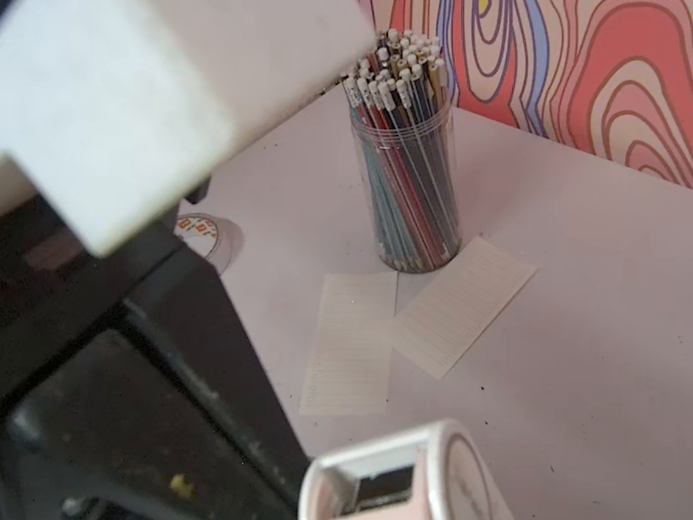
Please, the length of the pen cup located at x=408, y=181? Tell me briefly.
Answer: Maybe 20.0 cm.
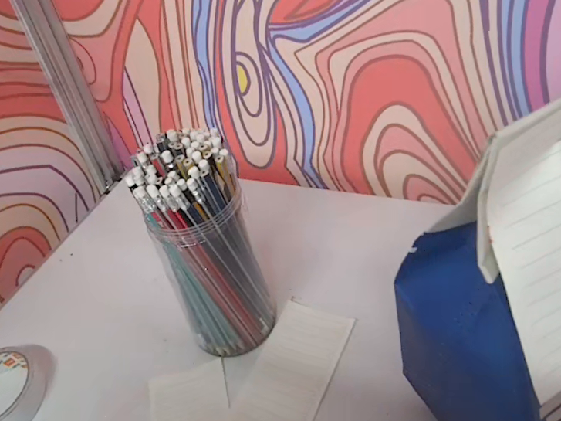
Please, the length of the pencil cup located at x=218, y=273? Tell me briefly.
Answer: Maybe 20.2 cm.
